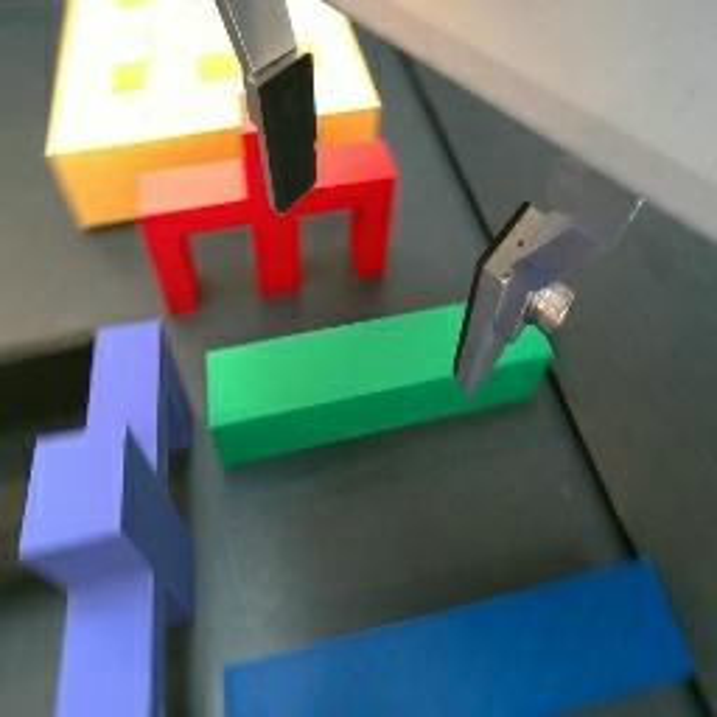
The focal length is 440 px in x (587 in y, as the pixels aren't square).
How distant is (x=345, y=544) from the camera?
0.784ft

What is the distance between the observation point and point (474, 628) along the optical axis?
0.189m

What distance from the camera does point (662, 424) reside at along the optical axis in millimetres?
240

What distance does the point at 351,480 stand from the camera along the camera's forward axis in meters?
0.256

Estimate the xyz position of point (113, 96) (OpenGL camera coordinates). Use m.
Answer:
(-0.173, 0.144, -0.317)

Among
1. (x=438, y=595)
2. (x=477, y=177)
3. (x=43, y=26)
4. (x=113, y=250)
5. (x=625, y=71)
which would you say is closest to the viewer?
(x=625, y=71)

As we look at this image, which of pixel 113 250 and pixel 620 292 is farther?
pixel 113 250

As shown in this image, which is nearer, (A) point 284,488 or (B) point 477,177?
(A) point 284,488

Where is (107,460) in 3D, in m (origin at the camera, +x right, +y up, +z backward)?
(-0.082, -0.026, -0.146)

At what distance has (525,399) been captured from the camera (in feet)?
0.943

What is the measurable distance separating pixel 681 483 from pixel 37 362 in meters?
0.345

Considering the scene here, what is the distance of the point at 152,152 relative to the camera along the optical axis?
0.305 meters

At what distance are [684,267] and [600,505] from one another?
113 millimetres

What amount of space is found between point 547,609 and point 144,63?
38.7 centimetres

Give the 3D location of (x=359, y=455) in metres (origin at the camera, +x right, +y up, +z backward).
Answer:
(0.006, -0.044, -0.263)

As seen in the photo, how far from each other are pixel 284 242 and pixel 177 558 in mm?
156

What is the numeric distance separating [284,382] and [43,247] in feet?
0.719

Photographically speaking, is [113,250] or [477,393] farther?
[113,250]

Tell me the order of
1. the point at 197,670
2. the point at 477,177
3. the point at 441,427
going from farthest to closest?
the point at 477,177 > the point at 441,427 > the point at 197,670

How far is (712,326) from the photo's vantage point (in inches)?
9.16

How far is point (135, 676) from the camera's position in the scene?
0.485ft

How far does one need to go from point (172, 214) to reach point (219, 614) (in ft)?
0.546

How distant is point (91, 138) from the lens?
29.4 cm
